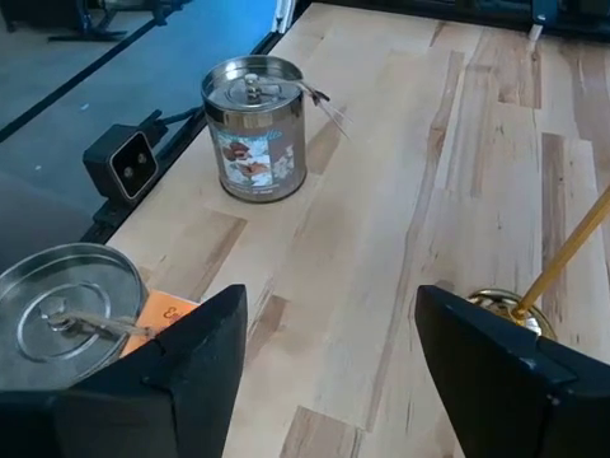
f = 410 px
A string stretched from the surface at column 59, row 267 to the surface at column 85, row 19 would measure 2749 mm.
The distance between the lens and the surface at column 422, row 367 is 253 mm.
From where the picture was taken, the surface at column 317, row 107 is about 432 mm away.
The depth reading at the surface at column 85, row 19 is 2361 mm.
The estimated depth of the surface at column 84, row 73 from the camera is 2091 mm.
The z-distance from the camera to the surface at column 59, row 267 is 201 mm.
